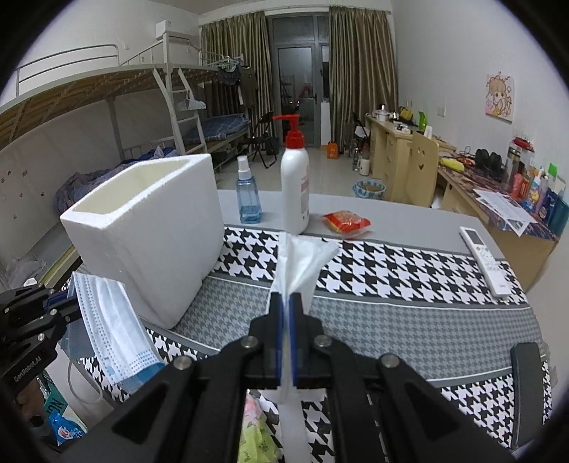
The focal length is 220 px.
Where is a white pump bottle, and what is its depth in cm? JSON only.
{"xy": [295, 182], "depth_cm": 31.8}
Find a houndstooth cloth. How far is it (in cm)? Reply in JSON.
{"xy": [391, 264], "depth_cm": 31.0}
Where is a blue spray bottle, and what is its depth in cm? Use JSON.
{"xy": [248, 194], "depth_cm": 38.9}
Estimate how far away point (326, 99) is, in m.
3.086
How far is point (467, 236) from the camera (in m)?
0.326
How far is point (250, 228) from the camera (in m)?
0.406
